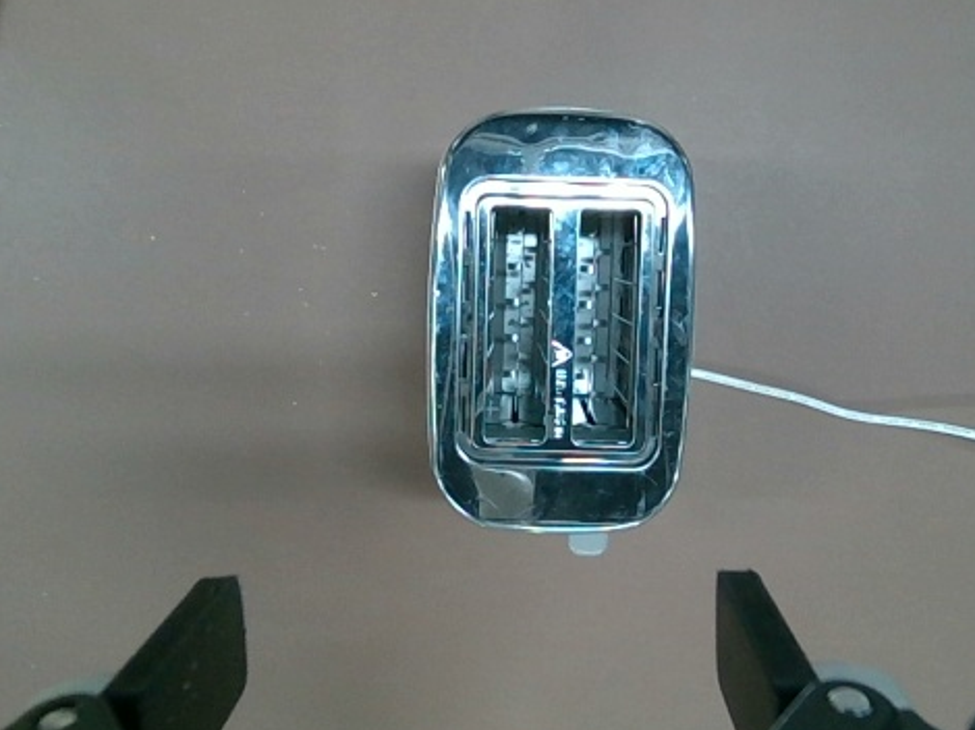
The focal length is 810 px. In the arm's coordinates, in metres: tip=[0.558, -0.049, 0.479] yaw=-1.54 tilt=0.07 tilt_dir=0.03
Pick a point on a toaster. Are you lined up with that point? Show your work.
Toaster: pixel (569, 320)
Going straight down, the gripper lands at: (512, 363)
Offset right in the image ≈ 0.035 m
Offset up in the image ≈ 0.031 m
Image right, in the arm's axes = (cos(yaw), sin(yaw)) = (cos(-1.54), sin(-1.54)) = (0.031, -1.000)
Image up, in the arm's axes = (-sin(yaw), cos(yaw)) = (1.000, 0.031)
Move = offset right × image right + offset up × image up = 0.035 × (0.031, -1.000) + 0.031 × (1.000, 0.031) = (0.032, -0.034) m
Goal = tip + move = (0.558, -0.049) + (0.032, -0.034) = (0.590, -0.083) m
Length of the move = √(0.032² + (-0.034)²) = 0.047 m
Lined up (within 0.02 m)? 0.047 ≥ 0.02, so no
